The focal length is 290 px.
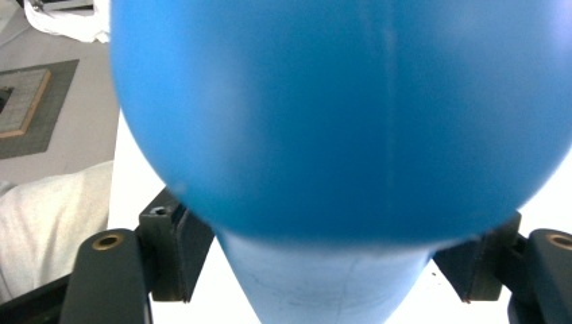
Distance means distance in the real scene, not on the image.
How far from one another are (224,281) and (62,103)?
1.473 metres

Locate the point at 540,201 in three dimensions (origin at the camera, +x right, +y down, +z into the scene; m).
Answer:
(0.164, 0.026, 0.188)

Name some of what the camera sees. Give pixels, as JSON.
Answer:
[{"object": "blue bottle", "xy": [337, 115]}]

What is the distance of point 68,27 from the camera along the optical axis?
60.27 inches

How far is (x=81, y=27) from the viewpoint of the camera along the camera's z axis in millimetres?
1514

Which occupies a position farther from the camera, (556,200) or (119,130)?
(119,130)

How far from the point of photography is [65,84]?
1.337m

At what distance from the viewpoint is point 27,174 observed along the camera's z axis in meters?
1.048

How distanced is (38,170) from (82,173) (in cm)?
91.6

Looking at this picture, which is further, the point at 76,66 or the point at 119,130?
the point at 76,66

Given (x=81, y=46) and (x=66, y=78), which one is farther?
(x=81, y=46)

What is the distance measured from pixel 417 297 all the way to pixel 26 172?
1353mm

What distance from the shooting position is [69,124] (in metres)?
1.186

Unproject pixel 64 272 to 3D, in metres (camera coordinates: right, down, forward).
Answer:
(-0.257, 0.128, 0.338)

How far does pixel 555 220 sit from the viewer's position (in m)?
0.180

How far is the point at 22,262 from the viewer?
32.0cm

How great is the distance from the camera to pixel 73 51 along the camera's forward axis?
1.500m

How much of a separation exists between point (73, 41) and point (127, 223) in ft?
6.070
